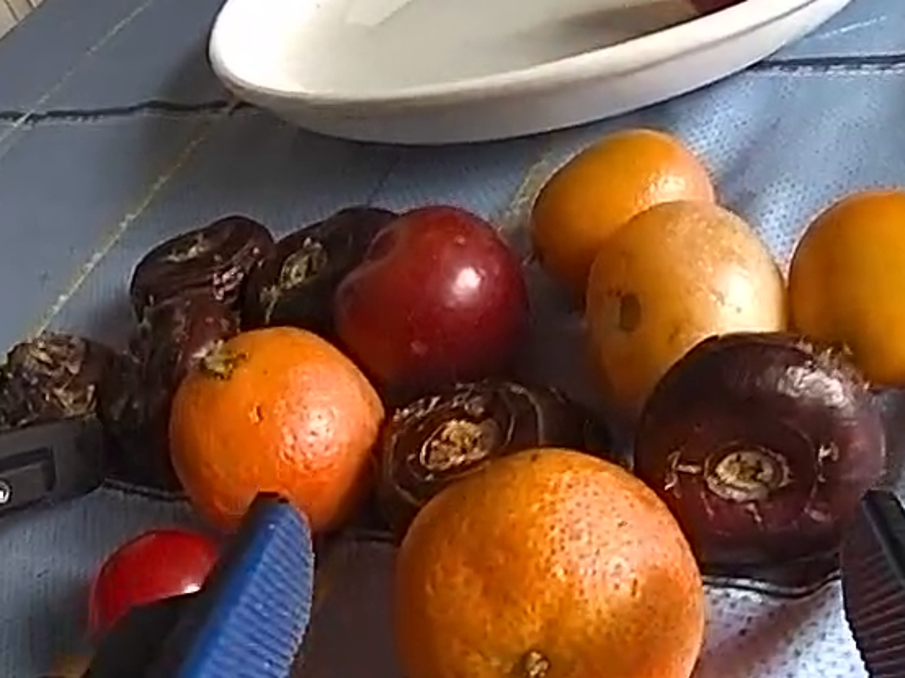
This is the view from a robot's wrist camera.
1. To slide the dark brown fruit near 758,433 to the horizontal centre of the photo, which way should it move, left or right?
left
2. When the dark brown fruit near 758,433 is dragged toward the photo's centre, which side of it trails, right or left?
right
